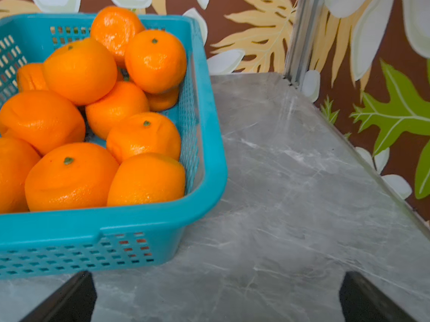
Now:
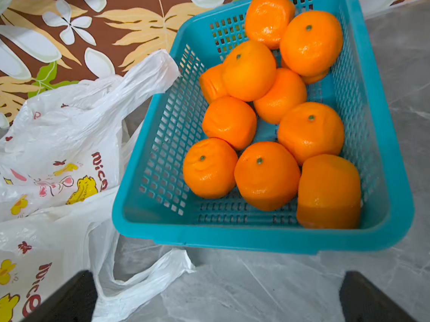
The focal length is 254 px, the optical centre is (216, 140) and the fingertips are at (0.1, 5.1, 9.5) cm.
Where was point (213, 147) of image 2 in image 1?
[3, 146]
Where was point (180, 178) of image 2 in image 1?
out of view
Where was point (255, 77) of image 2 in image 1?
[86, 72]
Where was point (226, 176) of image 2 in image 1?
[13, 186]
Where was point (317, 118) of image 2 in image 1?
[152, 124]
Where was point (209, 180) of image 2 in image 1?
out of view
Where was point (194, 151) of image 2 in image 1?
out of view
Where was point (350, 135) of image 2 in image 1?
[186, 148]
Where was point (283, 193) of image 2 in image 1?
[93, 203]
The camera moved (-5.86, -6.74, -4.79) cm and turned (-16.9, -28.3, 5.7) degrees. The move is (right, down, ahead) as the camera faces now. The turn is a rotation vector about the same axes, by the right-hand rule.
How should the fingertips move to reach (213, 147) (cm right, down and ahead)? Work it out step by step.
Match in image 1: (3, 146)
Lens distortion: small
With the camera's turn undone = (3, 146) rotated by (16.9, 28.3, -5.7) degrees = (159, 87)
Parallax in y = 87 - 147 = -60 px
Pixels from centre = 87 - 140 = -53 px
Depth = (focal length · move down - pixels from centre · move ahead) / parallax = (254 · (-6.74) - (-53) · (-4.79)) / (-60) = (-1711.96 - 253.87) / (-60) = -1965.83 / (-60) = 32.8 cm
Right of the camera = (x - centre x) · depth / focal length = (213 - 216) · 32.8 / 254 = -0.4 cm
Down from the camera = (y - centre y) · depth / focal length = (147 - 140) · 32.8 / 254 = 0.9 cm
Offset = (right, down, depth) - fingertips = (-0.4, 0.9, 32.8) - (0.1, 5.1, 9.5) = (-0.5, -4.2, 23.3) cm
Between the fingers? no
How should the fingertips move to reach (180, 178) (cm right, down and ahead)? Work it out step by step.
Match in image 1: out of view, so can't triangulate
Estimated depth ≈ 34.4 cm
Right of the camera ≈ -4.8 cm
Down from the camera ≈ 4.8 cm
Offset = (right, down, depth) - fingertips = (-4.8, 4.8, 34.4) - (0.1, 5.1, 9.5) = (-4.9, -0.3, 24.9) cm
Between the fingers? no
